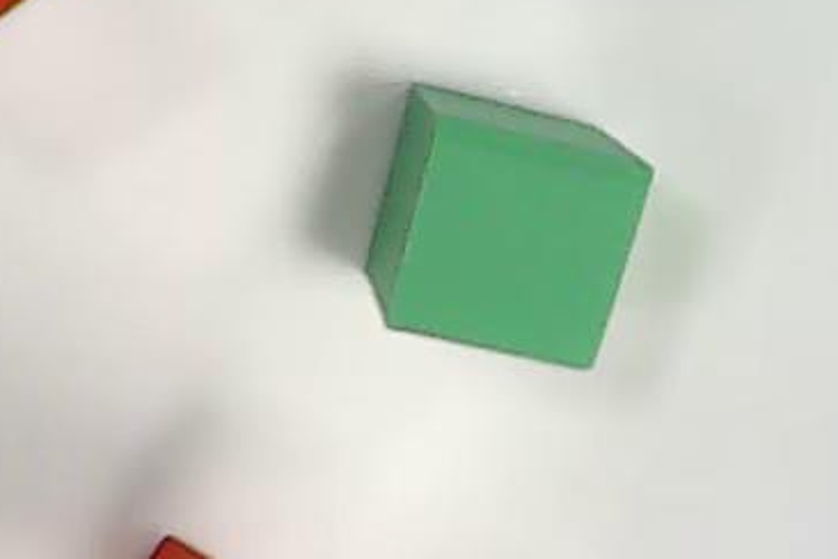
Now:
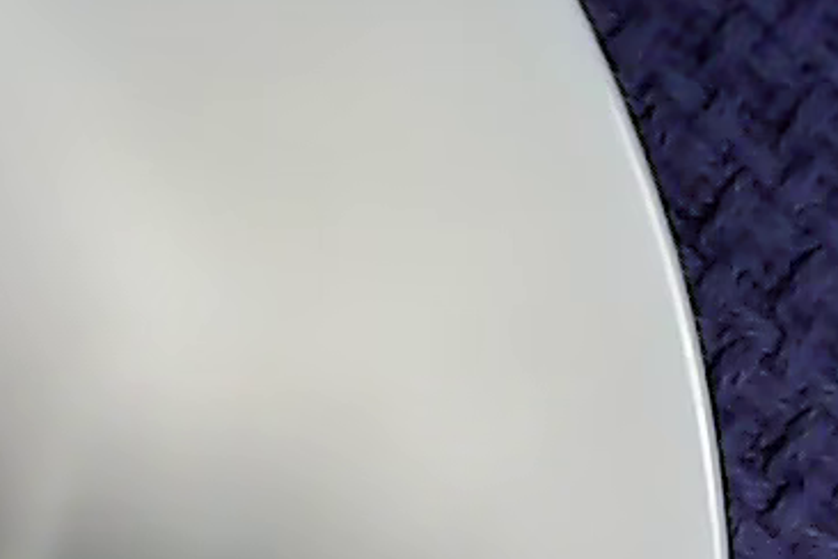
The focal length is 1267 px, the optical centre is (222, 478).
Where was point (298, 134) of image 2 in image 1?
out of view
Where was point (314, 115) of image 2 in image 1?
out of view
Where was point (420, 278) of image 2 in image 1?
out of view
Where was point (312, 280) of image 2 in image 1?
out of view
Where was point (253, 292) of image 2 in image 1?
out of view
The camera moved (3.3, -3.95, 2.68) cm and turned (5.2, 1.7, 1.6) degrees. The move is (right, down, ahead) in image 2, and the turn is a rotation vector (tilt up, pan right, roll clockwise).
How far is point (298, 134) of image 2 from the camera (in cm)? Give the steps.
Match in image 1: out of view, so can't triangulate
Estimated depth ~ 9.3 cm
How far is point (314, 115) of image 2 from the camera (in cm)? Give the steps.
Match in image 1: out of view, so can't triangulate
Estimated depth ~ 9.2 cm
